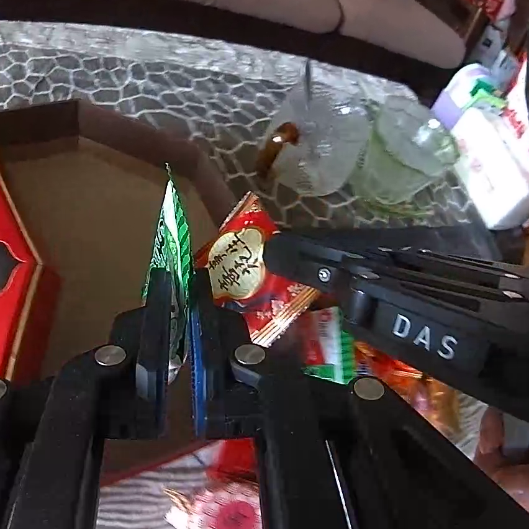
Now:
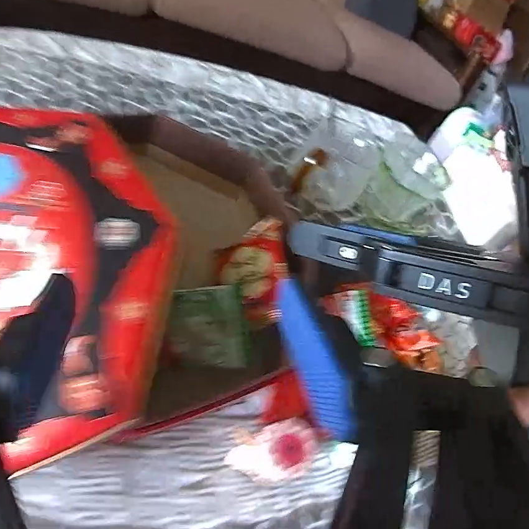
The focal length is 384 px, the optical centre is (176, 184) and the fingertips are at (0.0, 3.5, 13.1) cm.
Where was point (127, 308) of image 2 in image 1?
out of view
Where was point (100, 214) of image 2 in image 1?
out of view
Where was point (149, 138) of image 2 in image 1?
[78, 129]
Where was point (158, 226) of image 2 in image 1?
[16, 263]
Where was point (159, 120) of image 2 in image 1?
[86, 108]
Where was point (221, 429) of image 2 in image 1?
[158, 487]
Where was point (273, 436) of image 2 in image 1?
[216, 502]
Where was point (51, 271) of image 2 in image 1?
out of view
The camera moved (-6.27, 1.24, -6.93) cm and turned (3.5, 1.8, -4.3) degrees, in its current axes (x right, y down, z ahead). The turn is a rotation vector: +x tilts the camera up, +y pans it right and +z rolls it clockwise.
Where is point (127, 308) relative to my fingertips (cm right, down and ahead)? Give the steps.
Same point in image 1: out of view, so can't triangulate
Depth: about 17.8 cm
Right of the camera: about -2.4 cm
Down from the camera: about 6.0 cm
From the fingertips = (right, down, depth) - fingertips = (-2.4, 6.0, 17.8) - (0.0, 3.5, 13.1) = (-2.4, 2.5, 4.7) cm
Between the fingers? no
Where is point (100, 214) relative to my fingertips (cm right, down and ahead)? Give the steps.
Same point in image 1: out of view, so can't triangulate
Depth: about 21.0 cm
Right of the camera = (x - centre x) * depth / focal length = (100 - 176) * 21.0 / 384 = -4.2 cm
Down from the camera = (y - centre y) * depth / focal length = (214 - 184) * 21.0 / 384 = 1.6 cm
From the fingertips = (right, down, depth) - fingertips = (-4.2, 1.6, 21.0) - (0.0, 3.5, 13.1) = (-4.2, -1.9, 7.9) cm
Between the fingers? no
